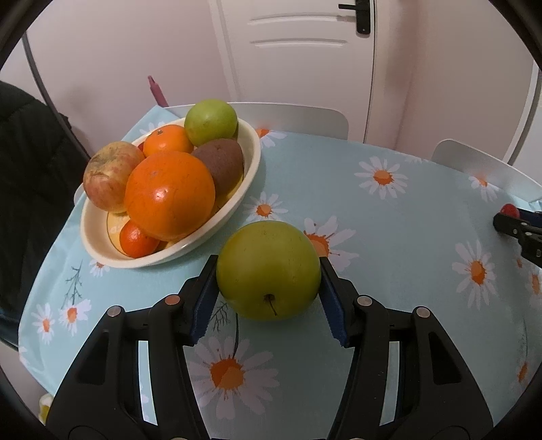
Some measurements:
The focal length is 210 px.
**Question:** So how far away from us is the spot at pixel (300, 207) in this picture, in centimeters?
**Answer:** In camera coordinates, the spot at pixel (300, 207) has a depth of 16.6 cm.

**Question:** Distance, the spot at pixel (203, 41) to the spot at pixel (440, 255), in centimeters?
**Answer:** A string stretched from the spot at pixel (203, 41) to the spot at pixel (440, 255) would measure 118.9 cm.

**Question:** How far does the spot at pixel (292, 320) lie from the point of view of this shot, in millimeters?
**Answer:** Seen from the camera, the spot at pixel (292, 320) lies at a depth of 113 mm.

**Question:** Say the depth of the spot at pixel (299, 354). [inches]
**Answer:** The spot at pixel (299, 354) appears at a camera distance of 3.9 in.

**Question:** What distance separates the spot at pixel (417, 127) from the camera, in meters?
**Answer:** From where the picture was taken, the spot at pixel (417, 127) is about 0.646 m away.

